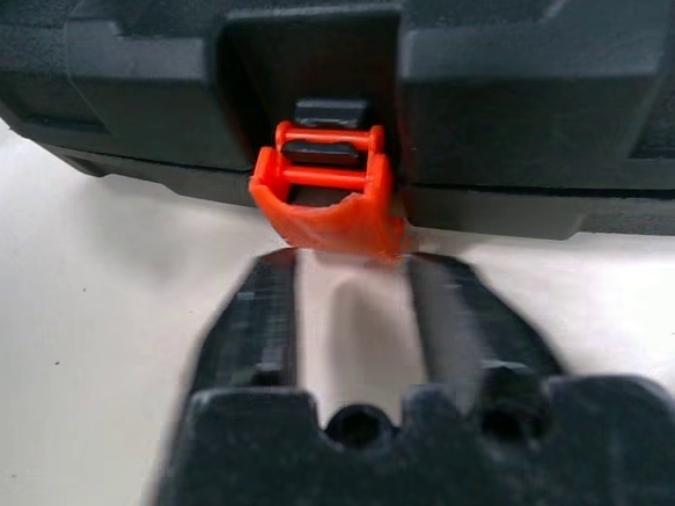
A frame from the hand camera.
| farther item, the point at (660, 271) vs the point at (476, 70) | point at (660, 271) |
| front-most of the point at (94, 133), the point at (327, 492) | point at (327, 492) |
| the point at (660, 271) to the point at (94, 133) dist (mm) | 134 |
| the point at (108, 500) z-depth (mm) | 104 |
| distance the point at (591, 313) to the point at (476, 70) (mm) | 64 |
